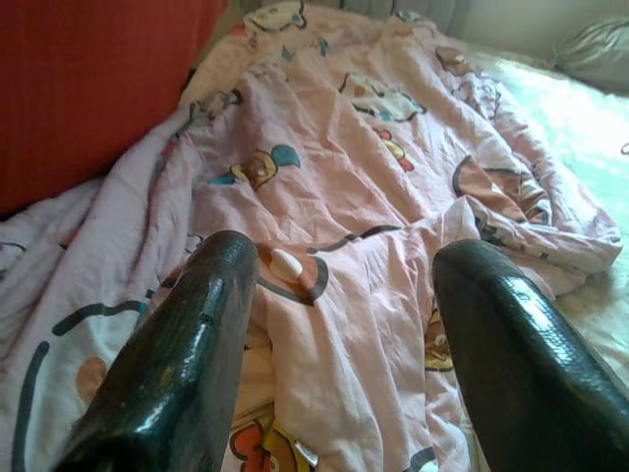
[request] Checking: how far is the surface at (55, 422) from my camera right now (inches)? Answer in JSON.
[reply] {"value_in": 11.4}
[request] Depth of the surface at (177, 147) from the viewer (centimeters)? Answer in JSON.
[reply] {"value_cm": 53.8}
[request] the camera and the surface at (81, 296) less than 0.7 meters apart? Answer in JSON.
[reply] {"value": true}
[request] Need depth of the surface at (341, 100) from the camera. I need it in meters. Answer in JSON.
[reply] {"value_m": 0.728}
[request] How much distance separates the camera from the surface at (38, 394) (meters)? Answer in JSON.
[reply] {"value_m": 0.290}
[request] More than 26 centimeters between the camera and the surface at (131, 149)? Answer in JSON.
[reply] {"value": true}
